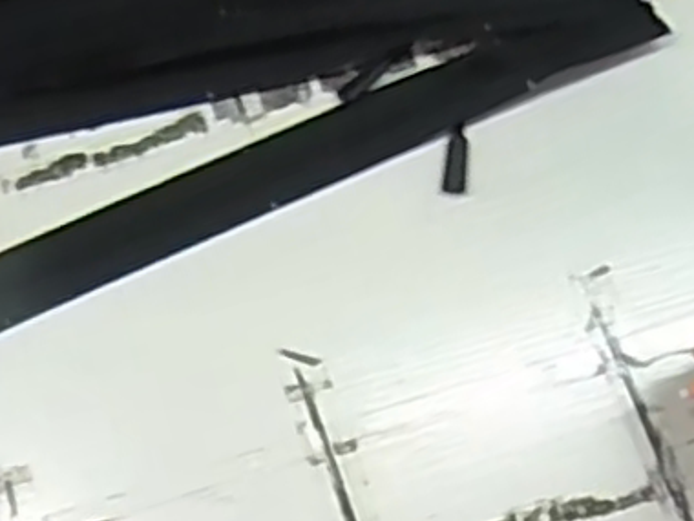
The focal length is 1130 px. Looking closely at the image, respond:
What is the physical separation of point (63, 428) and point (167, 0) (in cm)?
17.7

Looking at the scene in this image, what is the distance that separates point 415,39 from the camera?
1.560ft

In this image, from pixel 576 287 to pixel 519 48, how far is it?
10.1 cm

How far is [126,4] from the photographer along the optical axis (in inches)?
17.86

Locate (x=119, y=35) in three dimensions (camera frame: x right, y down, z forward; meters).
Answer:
(-0.093, -0.092, 0.456)

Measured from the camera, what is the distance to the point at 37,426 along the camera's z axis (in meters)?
0.40

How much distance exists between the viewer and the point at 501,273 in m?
0.44

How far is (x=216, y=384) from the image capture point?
41.4cm

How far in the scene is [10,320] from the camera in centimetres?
42.0

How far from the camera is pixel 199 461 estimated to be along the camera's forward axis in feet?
1.32

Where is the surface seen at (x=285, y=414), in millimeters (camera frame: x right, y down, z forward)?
(-22, 56, 412)

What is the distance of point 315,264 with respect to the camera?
0.43 metres

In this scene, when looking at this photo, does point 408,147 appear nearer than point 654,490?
No

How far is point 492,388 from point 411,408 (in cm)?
3.1

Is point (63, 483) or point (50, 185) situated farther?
point (50, 185)

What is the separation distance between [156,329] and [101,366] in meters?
0.03

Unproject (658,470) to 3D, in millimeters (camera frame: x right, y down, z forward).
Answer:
(111, 75, 417)

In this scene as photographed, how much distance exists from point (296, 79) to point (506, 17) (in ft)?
0.29

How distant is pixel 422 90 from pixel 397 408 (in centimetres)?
13.5

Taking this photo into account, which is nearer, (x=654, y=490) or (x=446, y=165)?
(x=654, y=490)

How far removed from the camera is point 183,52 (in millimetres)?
461
